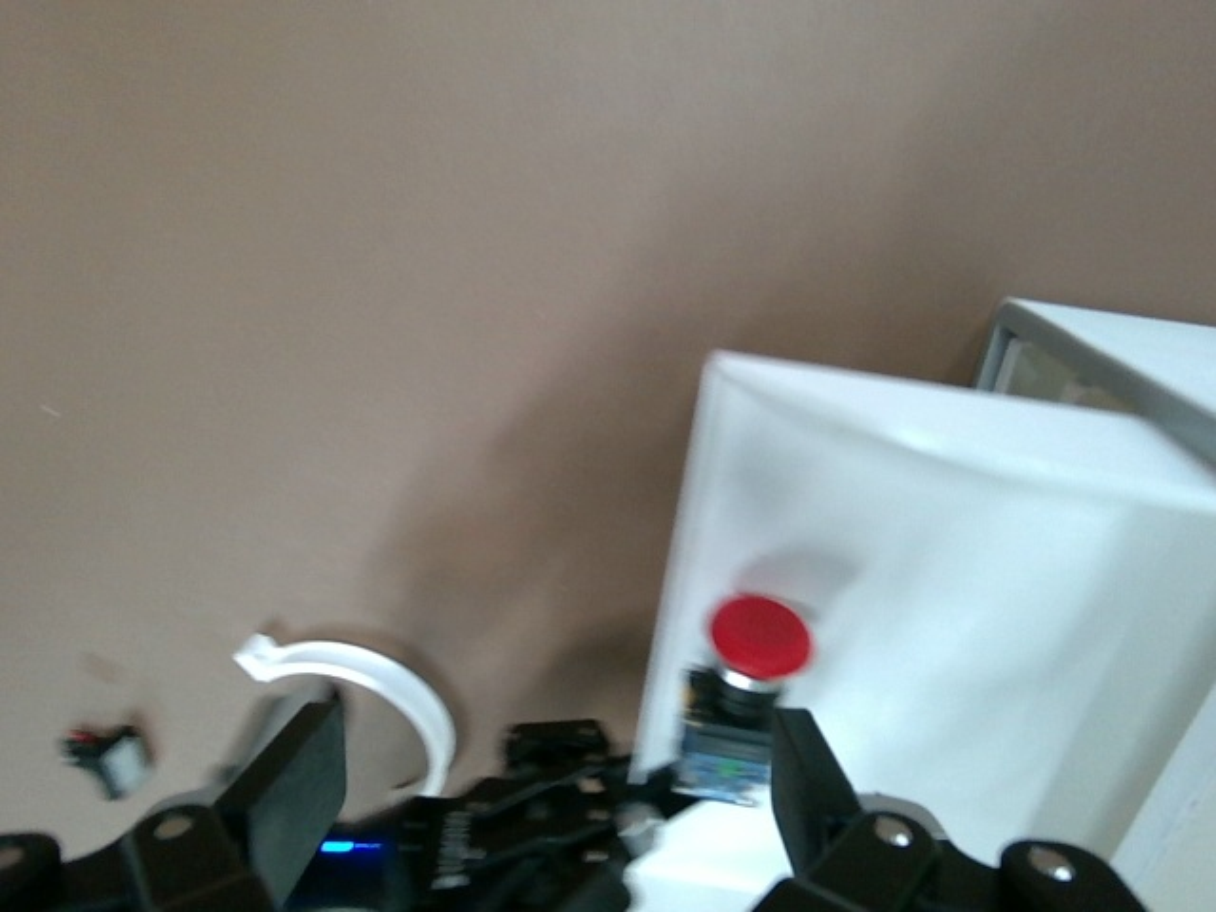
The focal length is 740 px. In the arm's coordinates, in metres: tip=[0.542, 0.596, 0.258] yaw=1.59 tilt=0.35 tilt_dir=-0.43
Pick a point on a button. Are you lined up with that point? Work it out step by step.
Button: at (757, 656)
Spot straight below the gripper: (660, 370)
Gap right in the picture ≈ 0.049 m
Gap up in the picture ≈ -0.050 m
Picture right, in the arm's axes = (cos(yaw), sin(yaw)) = (cos(1.59), sin(1.59)) = (-0.019, 1.000)
Picture up, in the arm's axes = (-sin(yaw), cos(yaw)) = (-1.000, -0.019)
Move = gap right × picture right + gap up × picture up = 0.049 × (-0.019, 1.000) + (-0.050) × (-1.000, -0.019) = (0.049, 0.050) m
Target = tip + move = (0.542, 0.596) + (0.049, 0.050) = (0.591, 0.646) m
Length of the move = √(0.049² + 0.050²) = 0.070 m
Lined up (within 0.02 m)? 0.070 ≥ 0.02, so no
